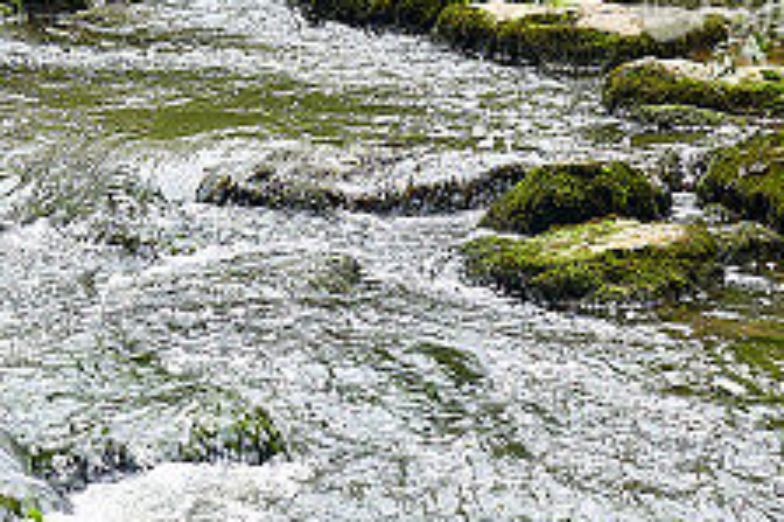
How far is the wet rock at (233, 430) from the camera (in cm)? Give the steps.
Opposite edges: (181, 443), (286, 448)
Real size ≈ 26.5 cm
Apparent size = √((286 - 181)² + (448 - 443)²) = 105 px
Focal length ≈ 1820 px
Depth = focal length × real size / apparent size = 1820 × 26.5 / 105 = 459.3 cm
